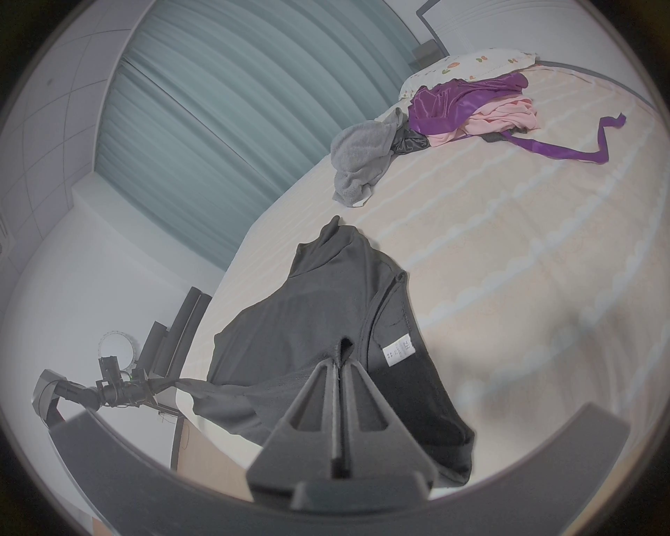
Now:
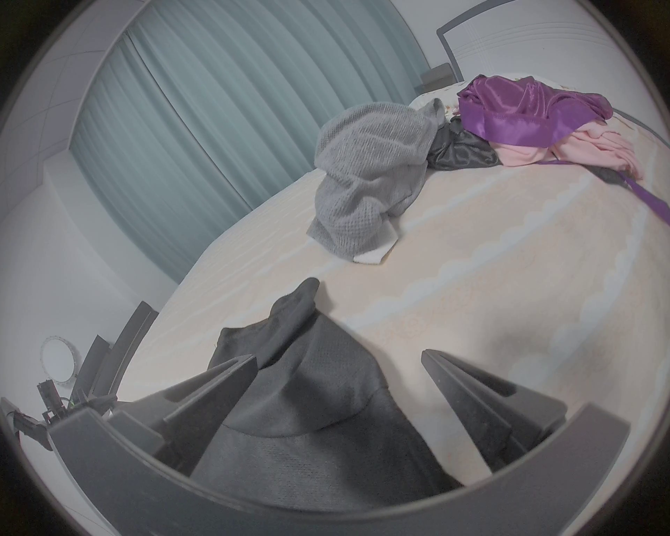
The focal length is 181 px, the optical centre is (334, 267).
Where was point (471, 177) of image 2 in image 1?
[411, 157]
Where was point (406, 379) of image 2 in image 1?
[365, 232]
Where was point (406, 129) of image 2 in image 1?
[375, 137]
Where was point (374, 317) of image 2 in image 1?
[359, 221]
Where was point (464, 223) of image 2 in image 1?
[396, 183]
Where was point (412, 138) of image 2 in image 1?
[379, 142]
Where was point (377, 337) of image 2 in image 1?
[359, 226]
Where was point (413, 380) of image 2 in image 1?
[367, 232]
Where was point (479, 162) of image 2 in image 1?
[418, 147]
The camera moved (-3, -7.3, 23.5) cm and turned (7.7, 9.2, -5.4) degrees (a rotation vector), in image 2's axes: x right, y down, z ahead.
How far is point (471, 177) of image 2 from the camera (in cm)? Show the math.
In image 1: (411, 157)
Lens distortion: too large to triangulate
Depth ≈ 17.0 cm
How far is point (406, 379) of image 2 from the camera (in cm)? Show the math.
In image 1: (365, 232)
Lens distortion: too large to triangulate
Depth ≈ 8.1 cm
